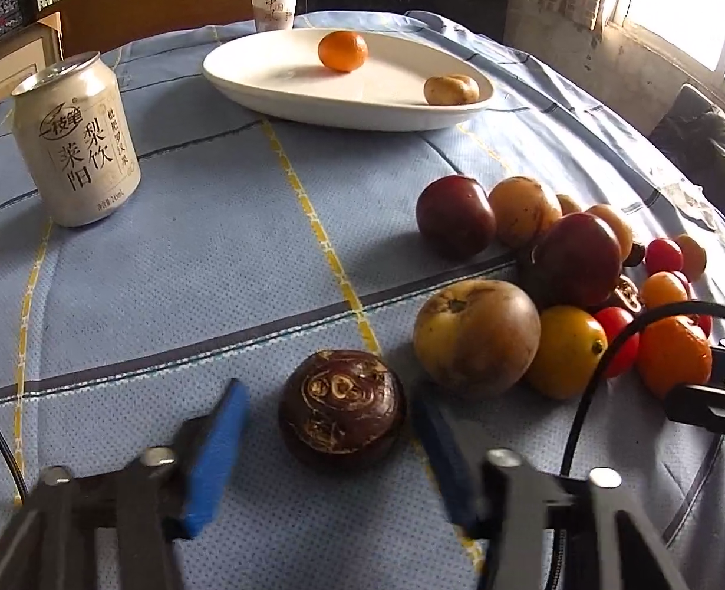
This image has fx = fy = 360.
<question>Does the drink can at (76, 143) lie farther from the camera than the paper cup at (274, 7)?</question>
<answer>no</answer>
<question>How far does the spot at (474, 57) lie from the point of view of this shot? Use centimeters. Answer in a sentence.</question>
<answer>The distance from the camera to the spot at (474, 57) is 44.1 cm.</answer>
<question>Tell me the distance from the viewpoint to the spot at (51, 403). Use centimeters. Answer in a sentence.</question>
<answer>The range from the camera to the spot at (51, 403) is 10.3 cm.</answer>
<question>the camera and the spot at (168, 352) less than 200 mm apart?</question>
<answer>yes</answer>
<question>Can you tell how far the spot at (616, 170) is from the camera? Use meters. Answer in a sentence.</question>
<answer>The estimated depth of the spot at (616, 170) from the camera is 0.301 m.</answer>
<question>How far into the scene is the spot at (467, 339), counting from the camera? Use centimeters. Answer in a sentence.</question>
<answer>The spot at (467, 339) has a depth from the camera of 11.2 cm.</answer>
